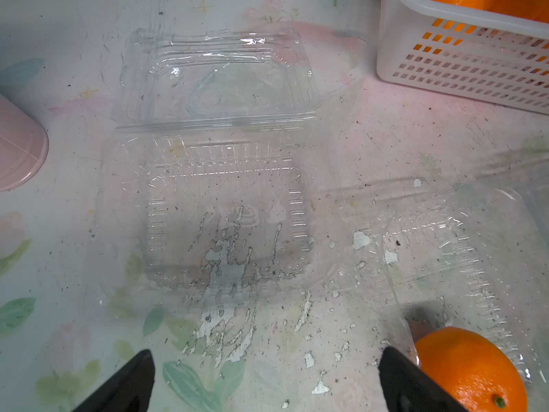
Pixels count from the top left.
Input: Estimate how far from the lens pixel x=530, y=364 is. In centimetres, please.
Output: approx. 23 cm
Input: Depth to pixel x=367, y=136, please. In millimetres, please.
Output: approx. 295 mm
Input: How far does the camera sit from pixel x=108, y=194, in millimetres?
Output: approx. 248 mm
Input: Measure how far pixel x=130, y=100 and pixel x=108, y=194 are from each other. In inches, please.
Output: approx. 5 in
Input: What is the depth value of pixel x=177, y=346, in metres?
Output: approx. 0.21 m
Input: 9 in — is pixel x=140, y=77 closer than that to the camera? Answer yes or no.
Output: no
